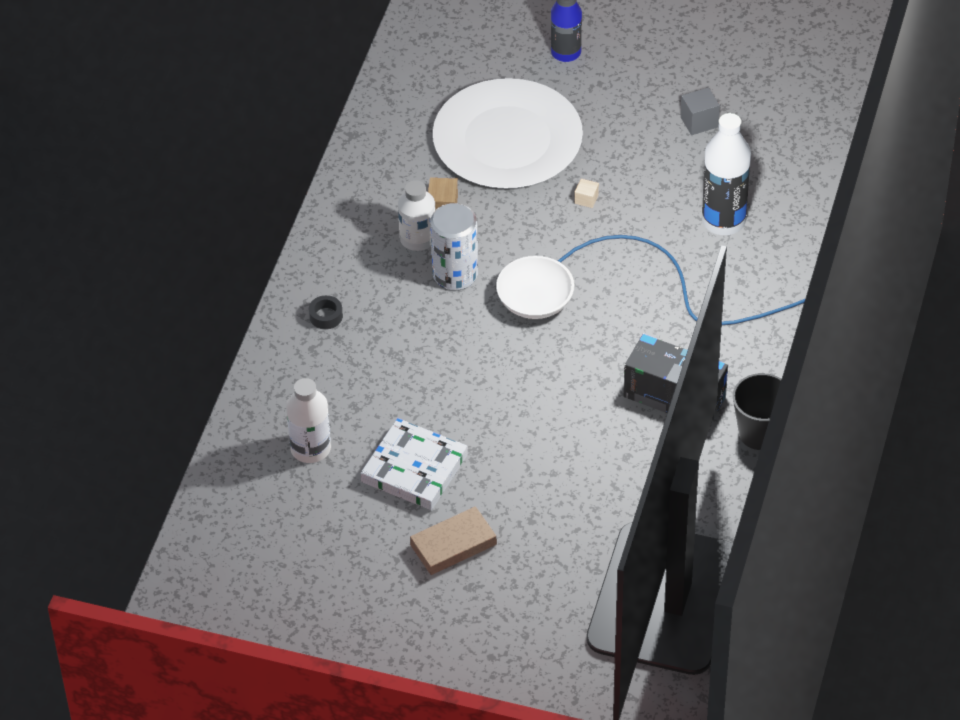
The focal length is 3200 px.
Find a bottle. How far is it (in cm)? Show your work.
Location: (726, 179)
Edge pixels: (704, 173), (748, 175)
Span in pixels = √((748 − 704)² + (175 − 173)²) = 44 px
Actual span ≈ 6.3 cm
Depth = focal length × actual span / span in pixels = 3200 × 6.3 / 44 = 458.2 cm
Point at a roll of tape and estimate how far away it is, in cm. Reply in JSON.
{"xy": [327, 320], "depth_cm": 458.2}
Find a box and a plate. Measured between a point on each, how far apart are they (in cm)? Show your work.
Box: at (414, 464), depth ≈ 441.2 cm
Plate: at (507, 133), depth ≈ 482.9 cm
Gap across the image ≈ 50.3 cm
Depth gap = 482.9 − 441.2 = 41.7 cm
Total distance = √(gap across the image² + depth gap²) = √(50.3² + 41.7²) = 65.3 cm
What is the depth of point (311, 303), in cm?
460.3
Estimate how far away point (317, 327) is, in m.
4.598
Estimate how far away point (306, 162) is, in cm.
606.8
